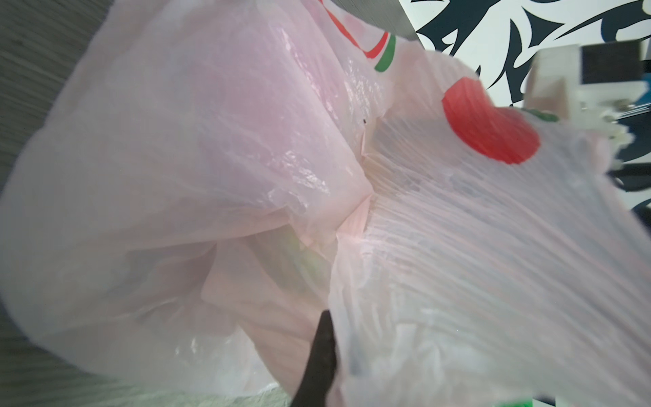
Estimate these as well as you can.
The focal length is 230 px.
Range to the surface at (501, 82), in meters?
About 0.641 m.
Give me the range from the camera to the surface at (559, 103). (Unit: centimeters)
About 13.6 cm.
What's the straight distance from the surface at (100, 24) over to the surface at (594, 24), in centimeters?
About 82.6 cm.
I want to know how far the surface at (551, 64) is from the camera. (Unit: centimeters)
About 13.6 cm.
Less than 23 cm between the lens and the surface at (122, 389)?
Yes.
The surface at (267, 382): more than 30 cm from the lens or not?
No.
